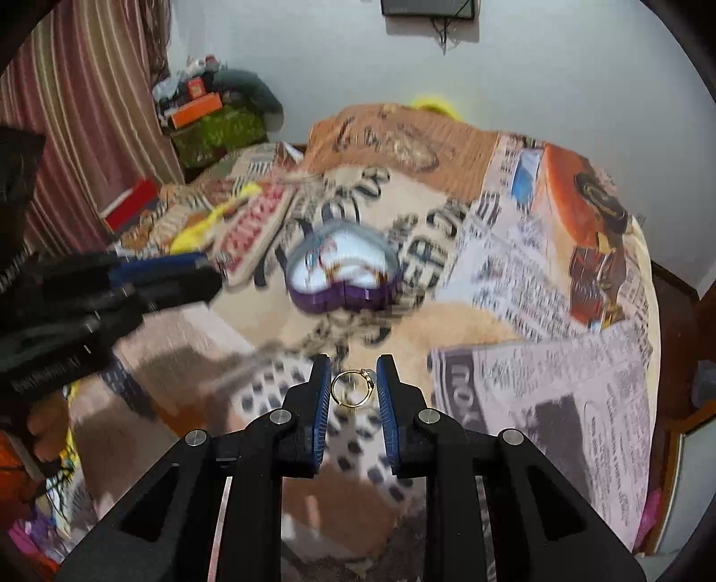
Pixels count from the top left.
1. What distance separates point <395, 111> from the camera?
approx. 56.4 centimetres
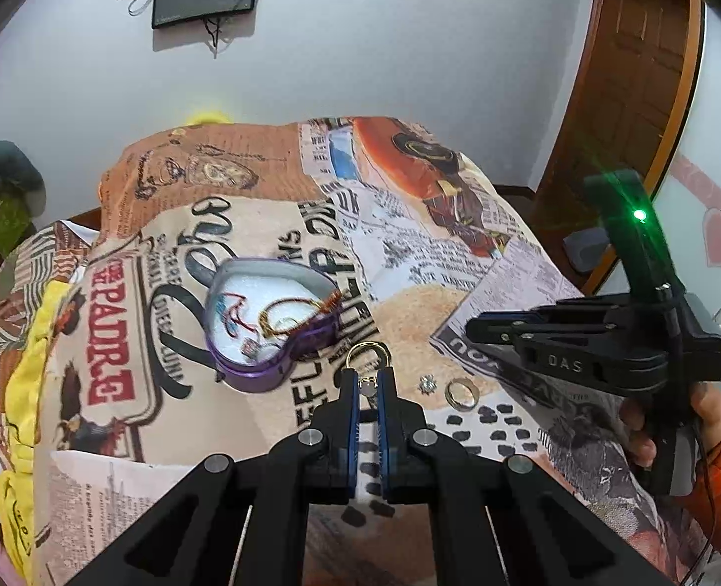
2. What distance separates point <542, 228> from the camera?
approx. 164.5 centimetres
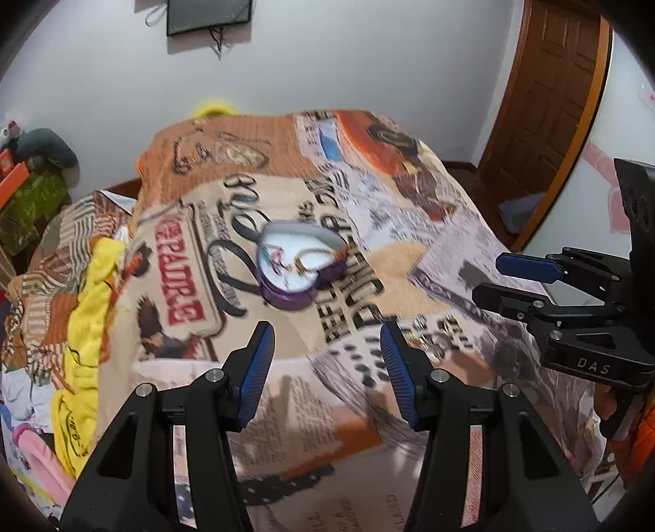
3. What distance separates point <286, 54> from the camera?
approx. 92.0 centimetres
